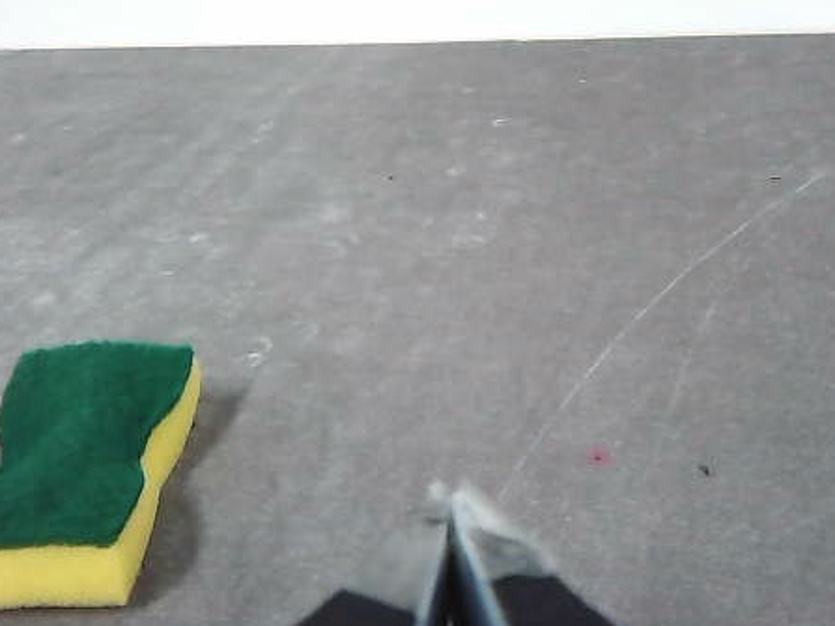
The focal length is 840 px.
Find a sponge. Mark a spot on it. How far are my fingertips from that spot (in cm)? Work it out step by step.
Where the fingertips would meet: pixel (451, 511), depth ≈ 13.4 cm
Sponge: pixel (49, 529), depth ≈ 25.1 cm
Ahead = object depth - fingertip depth = 25.1 - 13.4 = 11.7 cm
Right of the fingertips ≈ -11.9 cm
Down from the fingertips ≈ 2.8 cm
Straight-line distance = √(ahead² + right² + down²) = √(11.7² + (-11.9)² + 2.8²) = 16.9 cm
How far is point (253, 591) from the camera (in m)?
0.27
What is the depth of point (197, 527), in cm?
29.1
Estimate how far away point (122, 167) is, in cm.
55.9
